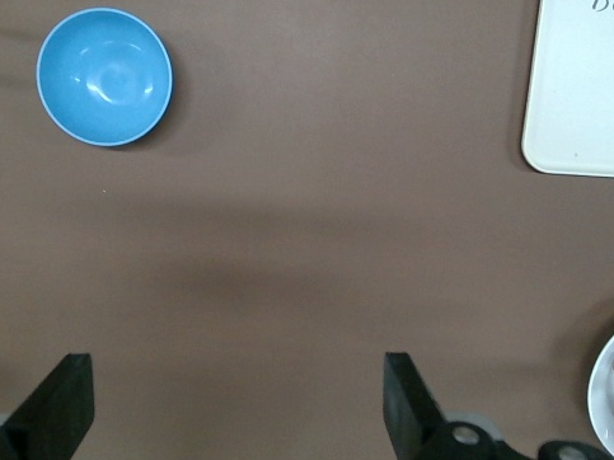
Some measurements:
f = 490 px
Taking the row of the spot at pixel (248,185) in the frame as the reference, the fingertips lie below it.
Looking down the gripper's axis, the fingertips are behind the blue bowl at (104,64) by 14 in.
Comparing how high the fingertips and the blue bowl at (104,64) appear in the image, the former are lower.
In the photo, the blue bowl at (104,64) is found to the left of the gripper.
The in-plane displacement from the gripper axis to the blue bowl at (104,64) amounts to 7 in left and 6 in up.
